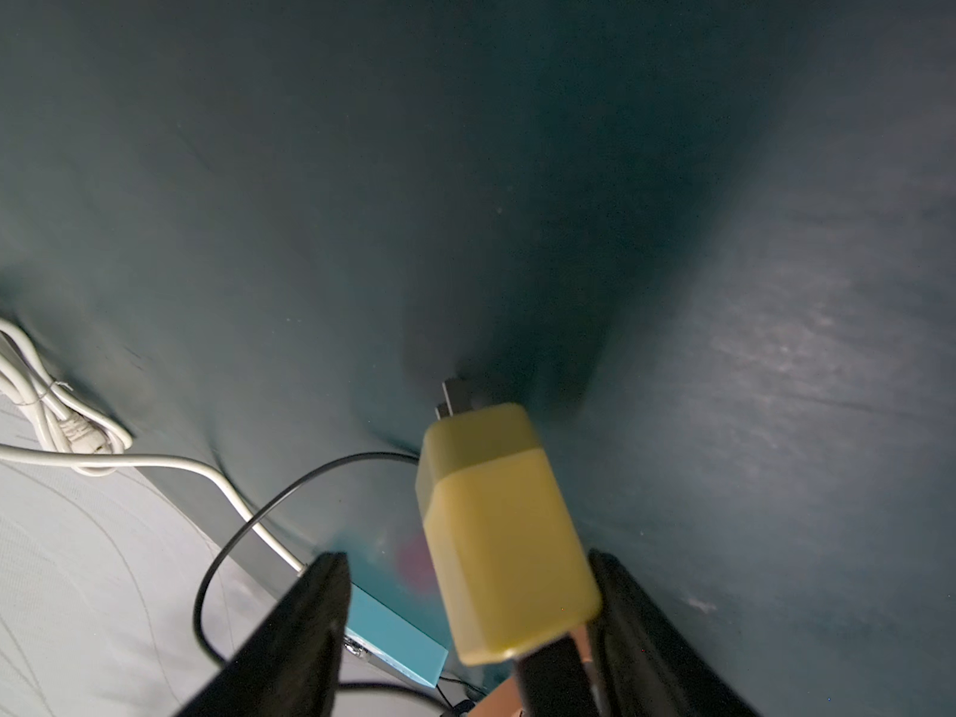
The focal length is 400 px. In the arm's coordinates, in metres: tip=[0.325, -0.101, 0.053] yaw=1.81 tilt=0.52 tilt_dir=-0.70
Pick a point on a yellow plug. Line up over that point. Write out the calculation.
Yellow plug: pixel (497, 534)
Spot straight below the gripper: (512, 432)
Gap right in the picture ≈ 0.008 m, after correcting for the viewing angle (in raw pixels, the point is left of the landing spot)
Gap up in the picture ≈ 0.022 m, after correcting for the viewing angle (in raw pixels, the point is below the landing spot)
Picture right, in the arm's axes = (cos(yaw), sin(yaw)) = (cos(1.81), sin(1.81)) = (-0.237, 0.972)
Picture up, in the arm's axes = (-sin(yaw), cos(yaw)) = (-0.972, -0.237)
Move = gap right × picture right + gap up × picture up = 0.008 × (-0.237, 0.972) + 0.022 × (-0.972, -0.237) = (-0.023, 0.003) m
Goal = tip + move = (0.325, -0.101) + (-0.023, 0.003) = (0.302, -0.098) m
Length of the move = √((-0.023)² + 0.003²) = 0.023 m
Lined up before moving (within 0.02 m)? 0.023 ≥ 0.02, so no
